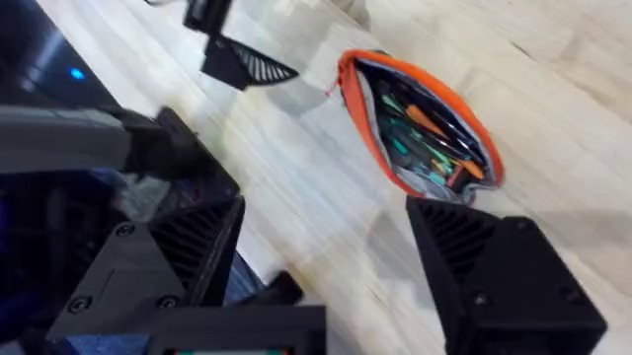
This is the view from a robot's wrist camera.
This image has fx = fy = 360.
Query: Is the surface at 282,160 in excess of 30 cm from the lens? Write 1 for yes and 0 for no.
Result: 1
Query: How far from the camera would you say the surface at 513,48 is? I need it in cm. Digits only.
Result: 42
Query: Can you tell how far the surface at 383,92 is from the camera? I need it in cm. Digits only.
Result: 43
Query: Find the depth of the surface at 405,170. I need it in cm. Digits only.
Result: 43
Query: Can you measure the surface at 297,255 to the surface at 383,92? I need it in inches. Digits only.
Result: 10
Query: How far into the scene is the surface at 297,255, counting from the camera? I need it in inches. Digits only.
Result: 20
